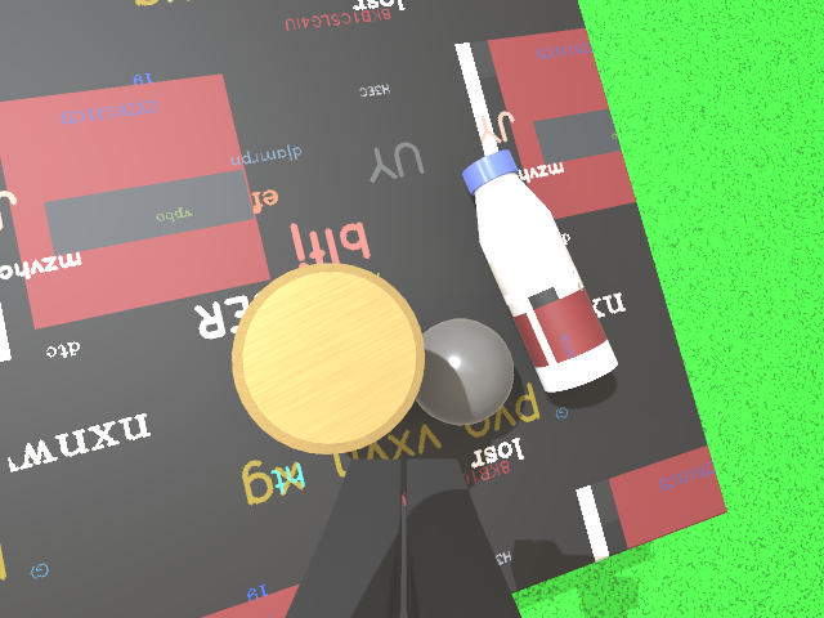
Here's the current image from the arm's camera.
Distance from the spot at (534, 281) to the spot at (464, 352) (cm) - 6.1 centimetres
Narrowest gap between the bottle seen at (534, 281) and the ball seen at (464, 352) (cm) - 1.6 centimetres
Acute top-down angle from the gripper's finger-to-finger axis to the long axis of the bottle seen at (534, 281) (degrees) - 66 deg
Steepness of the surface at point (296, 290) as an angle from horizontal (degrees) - 0 deg
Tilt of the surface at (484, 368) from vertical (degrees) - 81 deg
